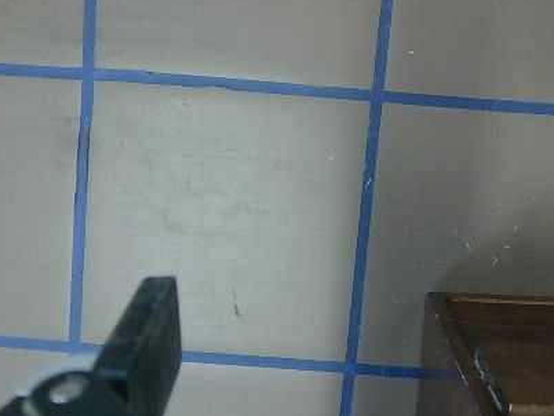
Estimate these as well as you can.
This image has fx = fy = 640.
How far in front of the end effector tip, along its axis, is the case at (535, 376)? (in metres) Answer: 0.217 m
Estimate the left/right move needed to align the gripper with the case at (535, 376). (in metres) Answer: Right by 0.115 m
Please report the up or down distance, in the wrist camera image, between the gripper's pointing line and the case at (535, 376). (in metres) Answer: Down by 0.166 m
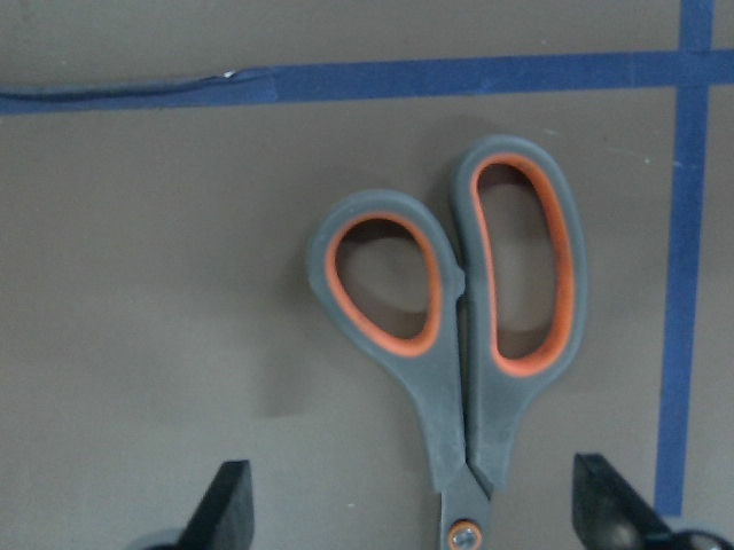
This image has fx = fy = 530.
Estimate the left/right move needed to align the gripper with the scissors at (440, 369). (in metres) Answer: Right by 0.009 m
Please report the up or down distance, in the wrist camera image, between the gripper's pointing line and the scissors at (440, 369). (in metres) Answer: Up by 0.032 m
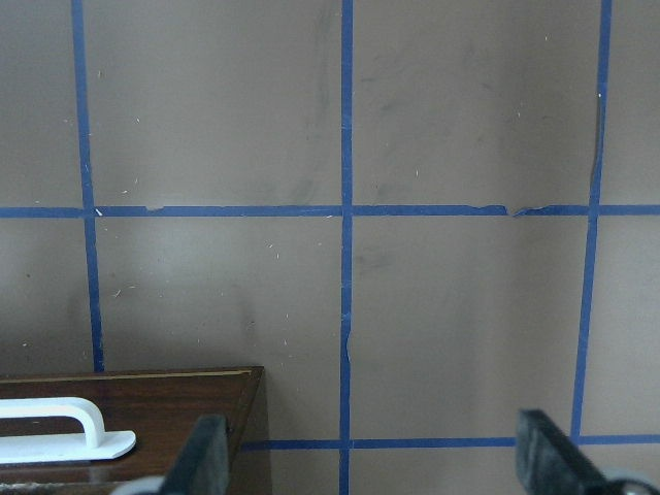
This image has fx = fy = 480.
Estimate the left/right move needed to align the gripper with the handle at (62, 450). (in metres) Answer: Left by 0.208 m
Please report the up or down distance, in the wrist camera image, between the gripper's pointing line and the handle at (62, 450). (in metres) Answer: Down by 0.105 m
